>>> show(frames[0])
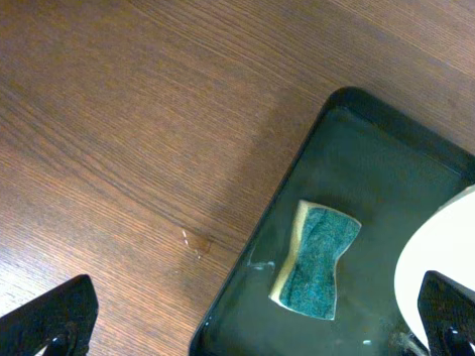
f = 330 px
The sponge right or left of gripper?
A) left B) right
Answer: B)
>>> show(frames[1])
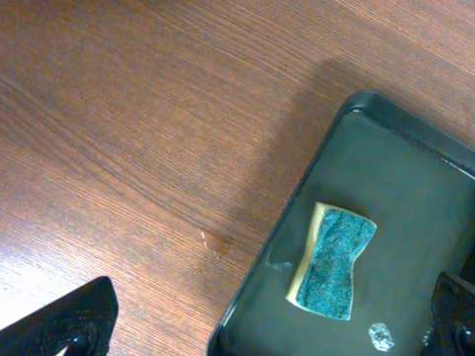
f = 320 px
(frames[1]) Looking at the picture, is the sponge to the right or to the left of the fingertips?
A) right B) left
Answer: A)
